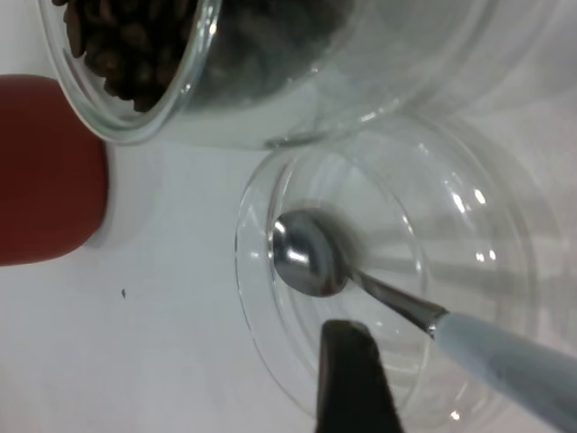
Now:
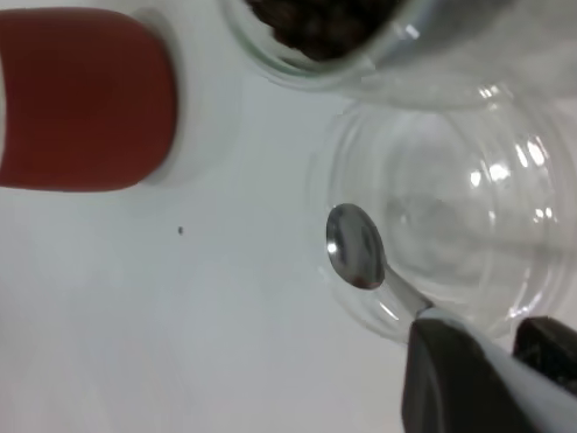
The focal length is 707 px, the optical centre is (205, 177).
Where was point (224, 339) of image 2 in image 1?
[178, 407]
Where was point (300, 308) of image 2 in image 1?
[241, 369]
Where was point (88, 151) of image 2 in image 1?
[13, 223]
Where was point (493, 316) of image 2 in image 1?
[418, 365]
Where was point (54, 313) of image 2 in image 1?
[30, 390]
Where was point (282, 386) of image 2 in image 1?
out of view
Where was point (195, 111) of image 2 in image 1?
[124, 168]
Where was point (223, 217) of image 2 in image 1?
[161, 277]
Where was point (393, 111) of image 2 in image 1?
[295, 149]
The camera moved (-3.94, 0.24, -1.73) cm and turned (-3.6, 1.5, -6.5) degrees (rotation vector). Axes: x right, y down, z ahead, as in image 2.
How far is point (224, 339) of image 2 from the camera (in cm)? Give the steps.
Same point in image 1: (178, 407)
Lens distortion: small
With the camera's turn undone = (178, 407) rotated by (3.6, -1.5, 6.5) degrees = (137, 354)
Shift in x = 137 - 224 = -87 px
Pixels from centre = 137 - 205 = -68 px
Depth = (focal length * move right - pixels from centre * move ahead) / shift = (707 * (-3.94) - (-68) * (-1.73)) / (-87) = (-2785.58 - 117.64) / (-87) = -2903.22 / (-87) = 33.4 cm
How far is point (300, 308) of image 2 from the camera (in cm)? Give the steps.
Same point in image 1: (241, 369)
Lens distortion: small
With the camera's turn undone = (241, 369) rotated by (3.6, -1.5, 6.5) degrees = (203, 324)
Shift in x = 203 - 300 = -97 px
Pixels from centre = 203 - 205 = -2 px
Depth = (focal length * move right - pixels from centre * move ahead) / shift = (707 * (-3.94) - (-2) * (-1.73)) / (-97) = (-2785.58 - 3.46) / (-97) = -2789.04 / (-97) = 28.8 cm
